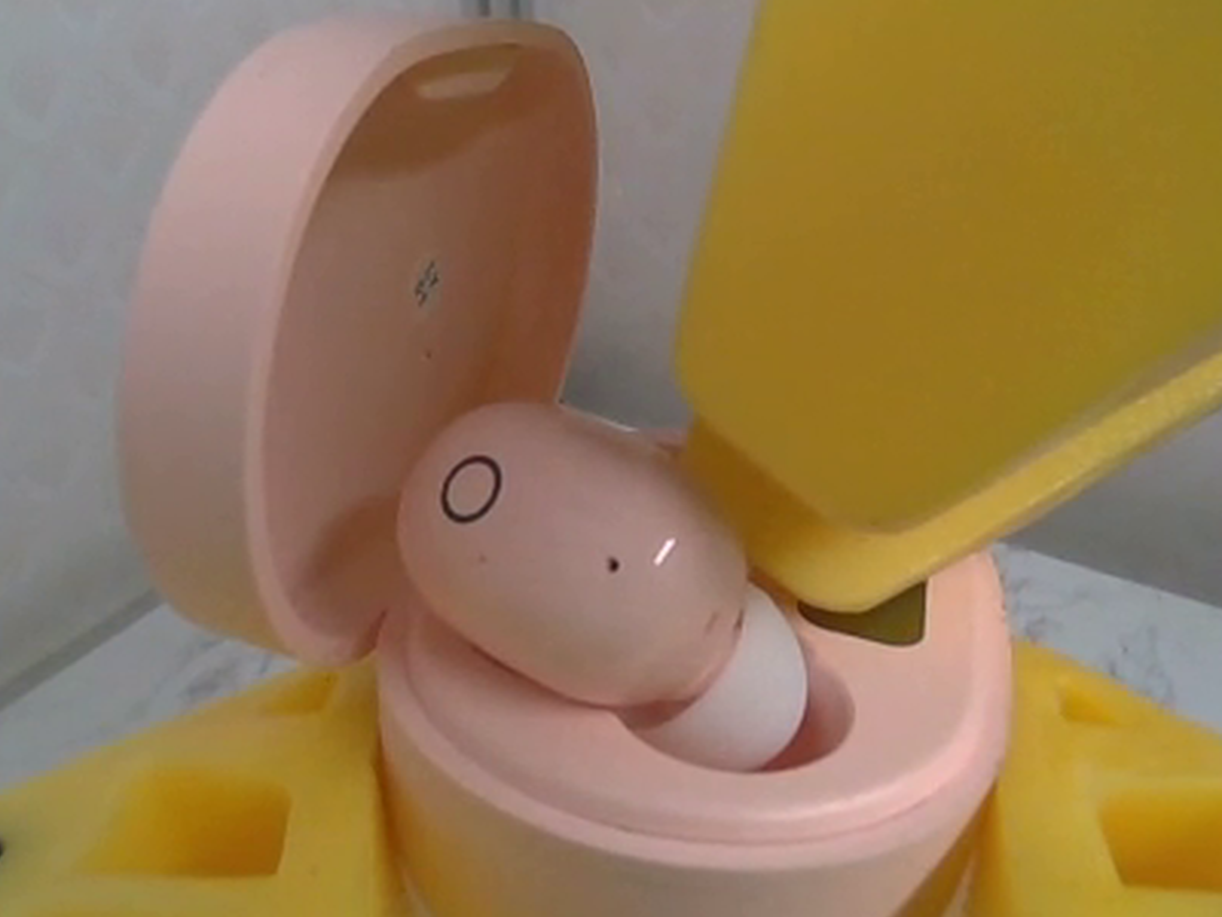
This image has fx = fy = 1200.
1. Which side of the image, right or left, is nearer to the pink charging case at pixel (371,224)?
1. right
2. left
2
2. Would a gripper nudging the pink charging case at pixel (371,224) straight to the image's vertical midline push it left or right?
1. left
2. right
2
